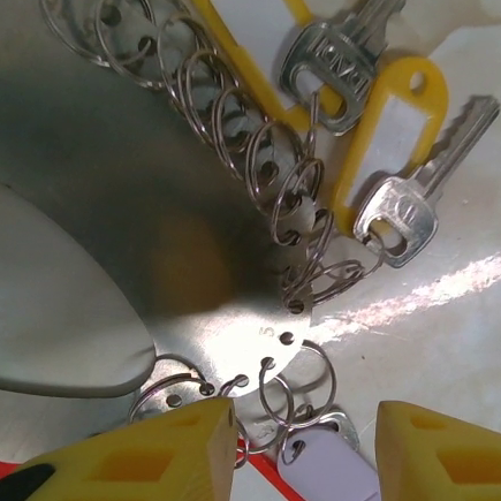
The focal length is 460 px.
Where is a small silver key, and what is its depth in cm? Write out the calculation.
Location: (401, 203)
Endpoints: (372, 249), (496, 100)
Apparent size = √((496 - 372)² + (249 - 100)²) = 194 px
Real size ≈ 5.3 cm
Distance from the camera = focal length · real size / apparent size = 460 · 5.3 / 194 = 12.6 cm
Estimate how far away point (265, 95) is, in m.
0.111
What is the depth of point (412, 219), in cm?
12.7
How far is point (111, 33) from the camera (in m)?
0.102
